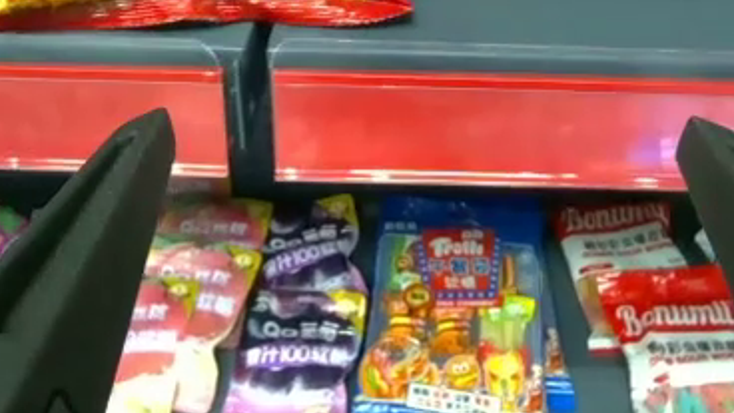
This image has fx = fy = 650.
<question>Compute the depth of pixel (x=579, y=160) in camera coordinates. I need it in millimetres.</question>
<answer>I'd say 196 millimetres.</answer>
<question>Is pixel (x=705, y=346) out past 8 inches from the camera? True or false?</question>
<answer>true</answer>
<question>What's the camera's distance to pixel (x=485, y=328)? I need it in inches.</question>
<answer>Around 18.9 inches.</answer>
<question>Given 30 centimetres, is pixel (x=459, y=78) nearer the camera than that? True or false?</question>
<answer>true</answer>
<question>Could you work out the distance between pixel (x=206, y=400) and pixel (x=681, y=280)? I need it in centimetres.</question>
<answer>Straight line: 36.4 centimetres.</answer>
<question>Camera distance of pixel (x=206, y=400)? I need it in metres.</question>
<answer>Depth: 0.470 metres.</answer>
